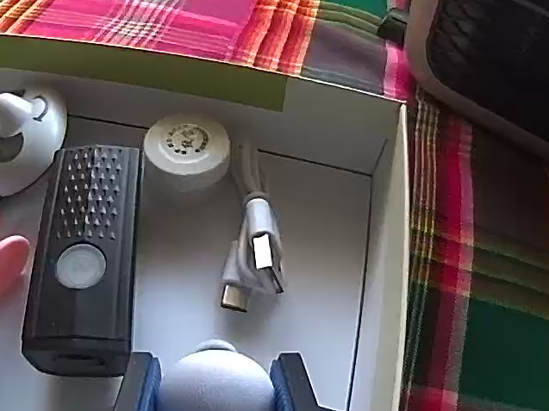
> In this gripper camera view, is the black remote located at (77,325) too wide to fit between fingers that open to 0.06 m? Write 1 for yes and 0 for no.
0
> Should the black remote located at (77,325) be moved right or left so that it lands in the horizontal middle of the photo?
right
